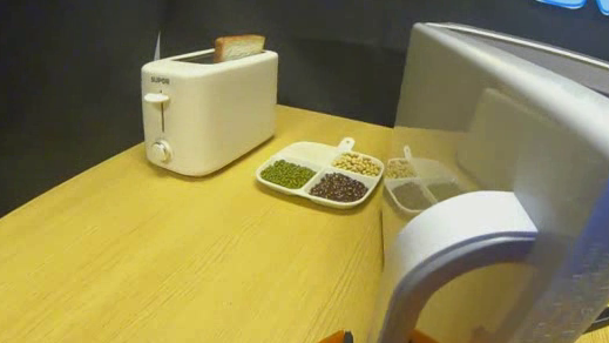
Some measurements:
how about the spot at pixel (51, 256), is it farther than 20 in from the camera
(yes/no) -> No
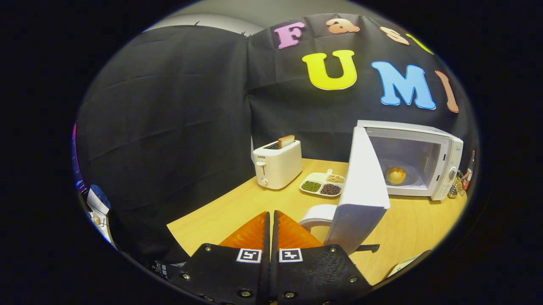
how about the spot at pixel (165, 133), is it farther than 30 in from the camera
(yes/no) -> No
